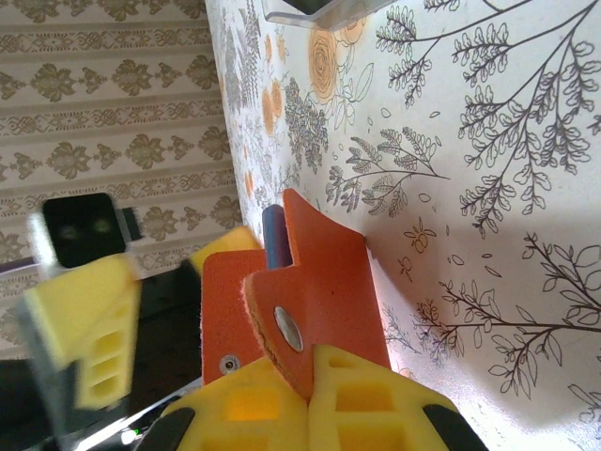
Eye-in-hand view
As for point x=587, y=70 and point x=484, y=211, the farther away is point x=484, y=211.
Point x=100, y=94 is more remote from the camera than point x=276, y=283 by 59 centimetres.
The distance between the lens and point x=57, y=103 is 66 centimetres.
From where the picture was taken, point x=531, y=200 is about 8 centimetres away.
Along the camera's viewing axis, point x=315, y=96 is 21 centimetres out.
